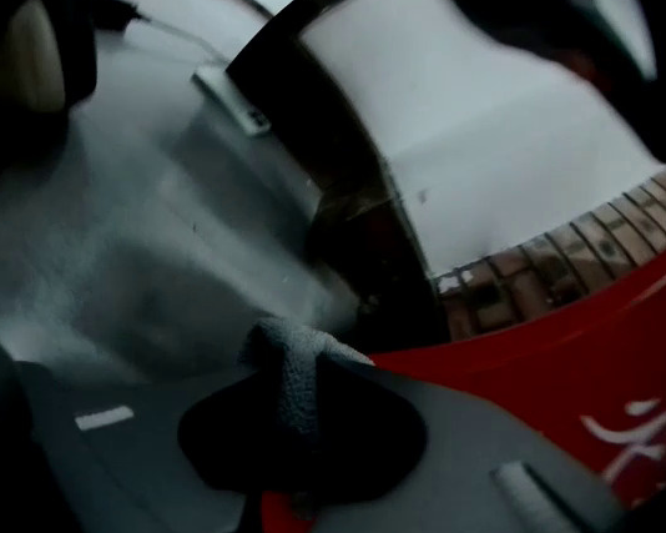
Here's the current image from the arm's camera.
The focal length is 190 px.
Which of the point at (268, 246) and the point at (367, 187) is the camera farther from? the point at (367, 187)
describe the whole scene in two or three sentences A gripper with dark pads is holding a piece of gray, towel-like cloth near the bottom of the view. Behind it are a shiny gray surface on the left, a dark brown band in the middle and a plain whitish area at upper right. A red surface with white markings curves across the lower right, below a strip of brown tile-like pieces.
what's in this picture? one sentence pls A dark gripper holds a fuzzy gray cloth over a gray surface, with a red surface with white markings at the right and a row of brown tile-like blocks above it.
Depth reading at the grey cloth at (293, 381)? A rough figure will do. roughly 0.08 m
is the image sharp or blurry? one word Blurry
